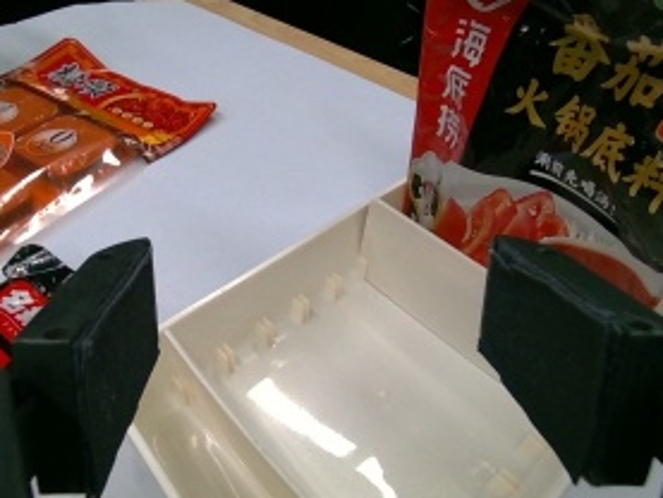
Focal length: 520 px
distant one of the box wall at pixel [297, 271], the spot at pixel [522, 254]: The box wall at pixel [297, 271]
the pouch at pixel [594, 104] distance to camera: 7.6 inches
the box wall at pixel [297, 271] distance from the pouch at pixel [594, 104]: 5.8 inches
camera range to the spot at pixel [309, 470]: 9.0 inches
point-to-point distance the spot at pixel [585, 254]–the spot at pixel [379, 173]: 8.1 inches
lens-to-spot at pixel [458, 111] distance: 9.6 inches
